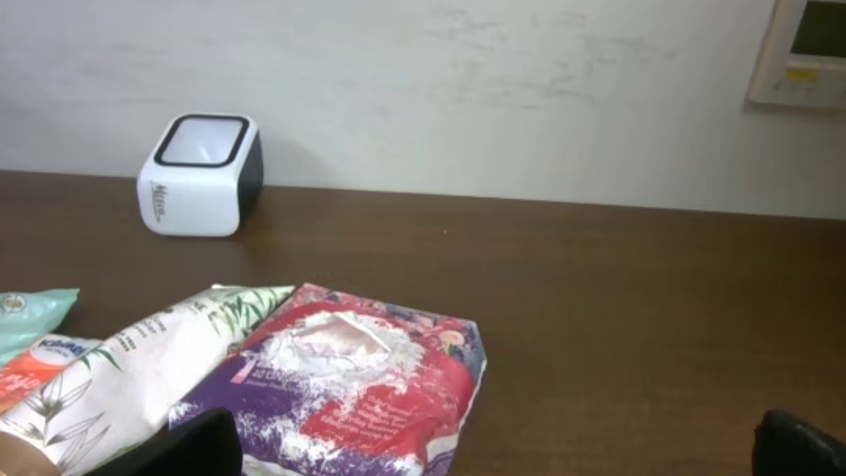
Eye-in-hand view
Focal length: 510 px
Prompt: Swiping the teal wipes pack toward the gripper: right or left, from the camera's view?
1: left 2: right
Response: 2

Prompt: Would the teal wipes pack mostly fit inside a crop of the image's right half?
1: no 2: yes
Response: 1

